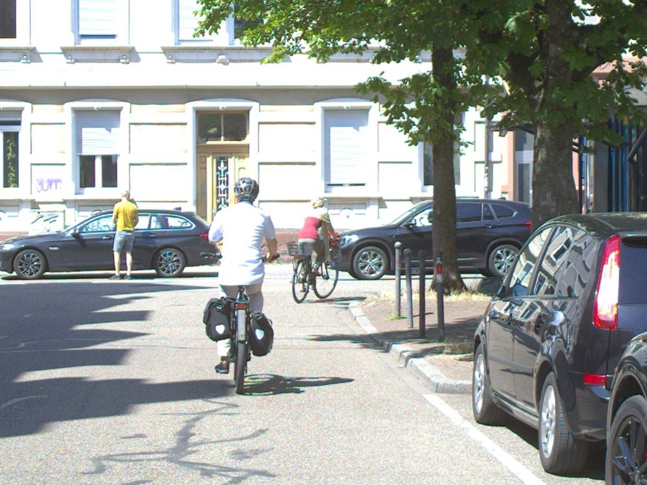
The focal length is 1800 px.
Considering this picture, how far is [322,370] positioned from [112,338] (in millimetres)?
4833

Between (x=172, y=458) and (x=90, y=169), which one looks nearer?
(x=172, y=458)

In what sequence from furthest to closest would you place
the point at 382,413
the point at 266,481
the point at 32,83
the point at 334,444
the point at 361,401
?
1. the point at 32,83
2. the point at 361,401
3. the point at 382,413
4. the point at 334,444
5. the point at 266,481

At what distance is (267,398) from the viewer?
15157mm

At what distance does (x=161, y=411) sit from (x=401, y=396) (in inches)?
95.4

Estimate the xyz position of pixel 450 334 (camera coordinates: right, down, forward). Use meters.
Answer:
(1.54, 1.12, 21.94)

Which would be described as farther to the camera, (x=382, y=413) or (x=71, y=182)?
(x=71, y=182)

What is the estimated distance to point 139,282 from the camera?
113ft

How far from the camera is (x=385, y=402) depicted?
49.4 ft

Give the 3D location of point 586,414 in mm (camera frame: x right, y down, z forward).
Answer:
(1504, 982, 10336)

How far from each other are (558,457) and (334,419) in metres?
3.10

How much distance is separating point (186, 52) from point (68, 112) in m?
3.20

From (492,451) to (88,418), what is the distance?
337cm

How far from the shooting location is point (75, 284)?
113 ft

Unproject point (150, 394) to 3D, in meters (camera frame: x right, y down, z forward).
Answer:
(-1.47, 1.29, 15.32)

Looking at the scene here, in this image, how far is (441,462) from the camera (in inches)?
445

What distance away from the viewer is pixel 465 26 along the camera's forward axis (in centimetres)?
1724

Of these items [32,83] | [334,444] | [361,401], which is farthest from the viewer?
[32,83]

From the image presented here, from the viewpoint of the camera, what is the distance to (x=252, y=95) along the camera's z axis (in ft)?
143

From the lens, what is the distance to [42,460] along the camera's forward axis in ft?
36.9

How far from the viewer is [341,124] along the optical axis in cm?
4378

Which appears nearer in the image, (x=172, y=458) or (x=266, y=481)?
(x=266, y=481)

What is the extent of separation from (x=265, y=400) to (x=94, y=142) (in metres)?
29.3
